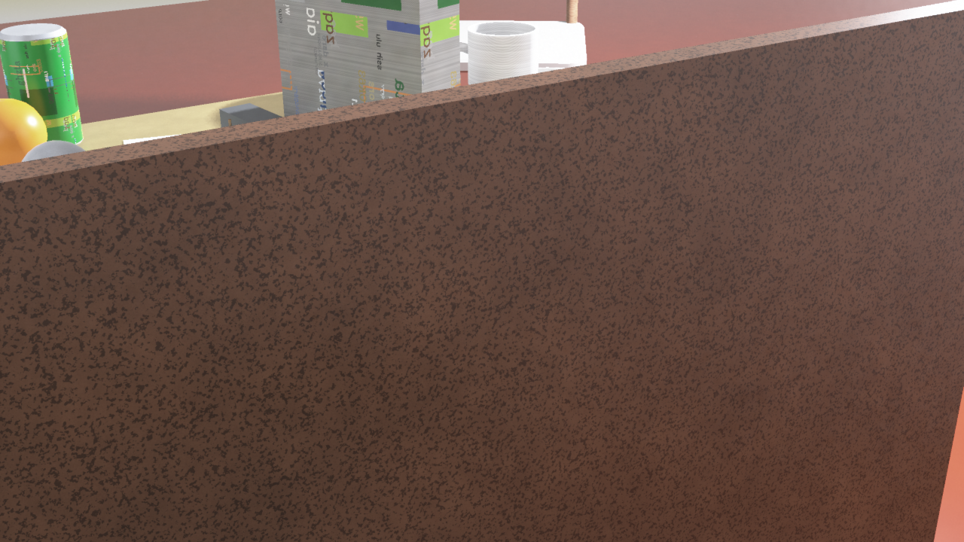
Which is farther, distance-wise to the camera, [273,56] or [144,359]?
[273,56]

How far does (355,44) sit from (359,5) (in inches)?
1.51

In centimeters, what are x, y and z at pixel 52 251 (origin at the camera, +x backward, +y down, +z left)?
(-41.8, -0.7, 16.0)

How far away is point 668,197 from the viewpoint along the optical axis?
0.587m

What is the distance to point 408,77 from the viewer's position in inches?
41.80

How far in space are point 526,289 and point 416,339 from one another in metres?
0.063

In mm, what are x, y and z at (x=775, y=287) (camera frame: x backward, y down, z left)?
(-662, 10, -173)

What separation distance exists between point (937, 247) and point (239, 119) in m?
0.691

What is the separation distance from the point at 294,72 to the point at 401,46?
0.151 metres

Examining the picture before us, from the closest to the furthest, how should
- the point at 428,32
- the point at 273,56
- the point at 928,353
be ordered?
the point at 928,353, the point at 428,32, the point at 273,56

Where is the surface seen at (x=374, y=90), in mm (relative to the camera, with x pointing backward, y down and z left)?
(-1093, -175, 104)

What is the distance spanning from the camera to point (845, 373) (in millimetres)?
733

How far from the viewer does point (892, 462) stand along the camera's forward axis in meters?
0.804

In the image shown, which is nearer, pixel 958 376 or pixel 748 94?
pixel 748 94

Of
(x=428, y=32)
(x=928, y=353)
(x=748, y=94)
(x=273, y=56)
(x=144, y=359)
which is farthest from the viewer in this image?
(x=273, y=56)

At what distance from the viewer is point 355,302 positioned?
19.71 inches

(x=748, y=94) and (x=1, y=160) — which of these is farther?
(x=1, y=160)

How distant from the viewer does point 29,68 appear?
111.9 centimetres

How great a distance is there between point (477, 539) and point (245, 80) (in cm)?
371.0

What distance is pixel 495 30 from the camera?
1.202 metres

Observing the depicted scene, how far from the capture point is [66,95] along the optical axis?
115.0cm

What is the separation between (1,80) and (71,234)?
411.4cm

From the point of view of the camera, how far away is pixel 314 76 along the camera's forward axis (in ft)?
3.728
